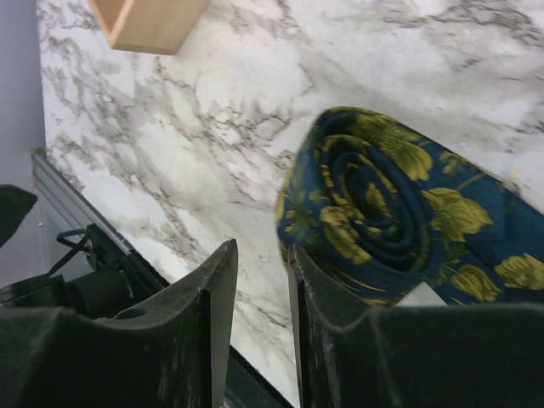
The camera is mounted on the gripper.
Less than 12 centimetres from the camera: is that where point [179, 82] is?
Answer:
No.
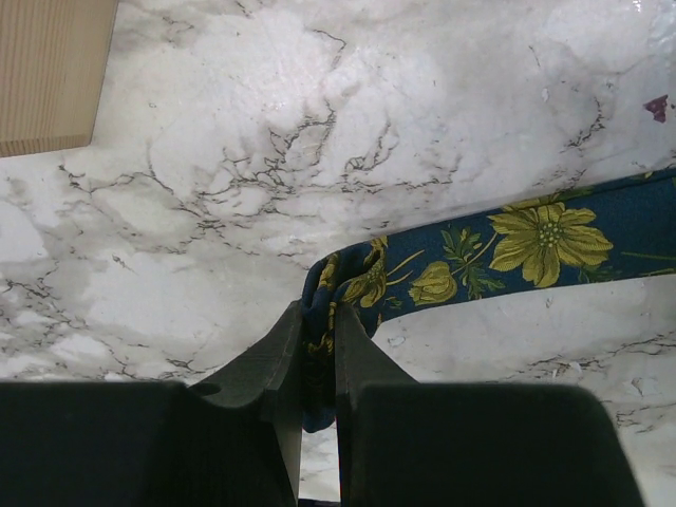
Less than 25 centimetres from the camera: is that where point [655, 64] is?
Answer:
Yes.
